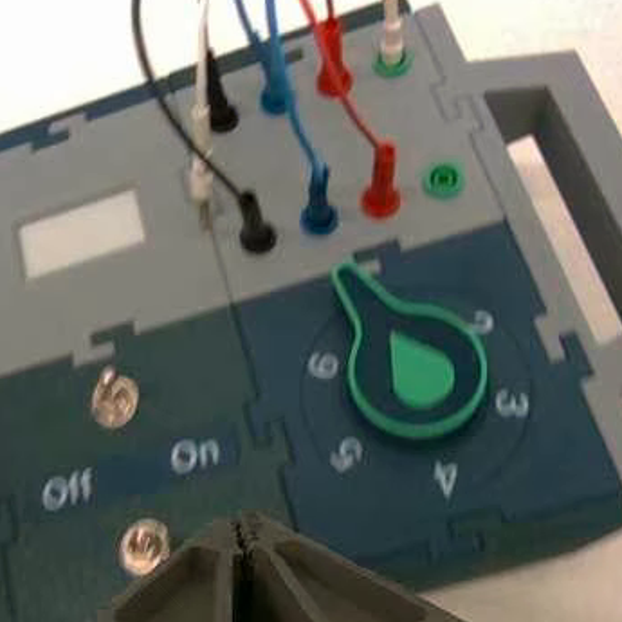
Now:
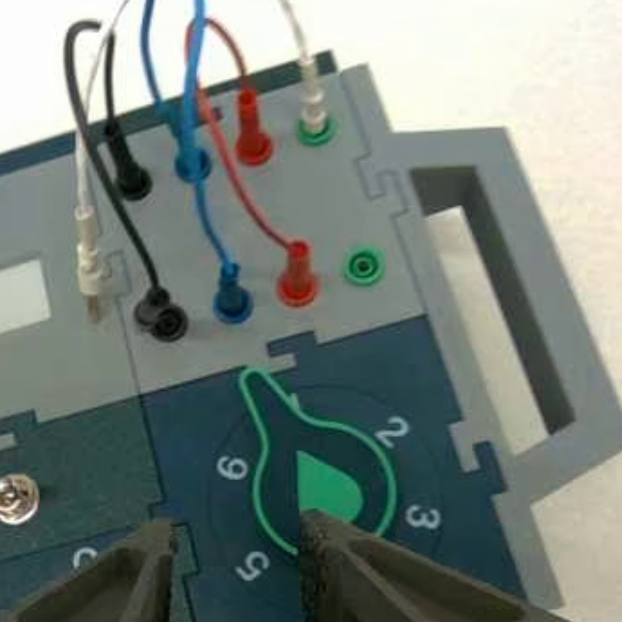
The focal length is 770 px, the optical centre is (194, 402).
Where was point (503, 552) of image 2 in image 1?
[594, 432]
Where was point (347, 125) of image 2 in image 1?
[422, 57]
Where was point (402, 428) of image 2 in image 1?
[488, 322]
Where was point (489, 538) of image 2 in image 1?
[579, 422]
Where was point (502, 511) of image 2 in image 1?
[590, 395]
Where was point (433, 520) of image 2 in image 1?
[522, 404]
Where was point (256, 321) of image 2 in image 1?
[342, 234]
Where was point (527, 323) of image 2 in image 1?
[605, 226]
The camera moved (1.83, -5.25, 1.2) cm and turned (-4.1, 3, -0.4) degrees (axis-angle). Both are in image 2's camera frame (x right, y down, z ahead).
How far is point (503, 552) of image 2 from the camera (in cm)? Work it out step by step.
In image 1: (594, 432)
Lens distortion: small
Without the rotation = (594, 432) rotated by (4.1, -3, 0.4) degrees = (544, 379)
Parallax in y = 379 - 552 = -173 px
Pixels from centre = 379 - 402 = -23 px
Depth = (focal length × move down - pixels from centre × move ahead) / parallax = (770 × (-5.25) - (-23) × 1.2) / (-173) = (-4042.5 - (-27.6)) / (-173) = -4014.9 / (-173) = 23.2 cm
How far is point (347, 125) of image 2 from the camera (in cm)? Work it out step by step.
In image 1: (422, 57)
Lens distortion: small
Without the rotation = (422, 57) rotated by (4.1, -3, 0.4) degrees = (389, -4)
Parallax in y = -4 - 125 = -129 px
Pixels from centre = -4 - 402 = -406 px
Depth = (focal length × move down - pixels from centre × move ahead) / parallax = (770 × (-5.25) - (-406) × 1.2) / (-129) = (-4042.5 - (-487.2)) / (-129) = -3555.3 / (-129) = 27.6 cm
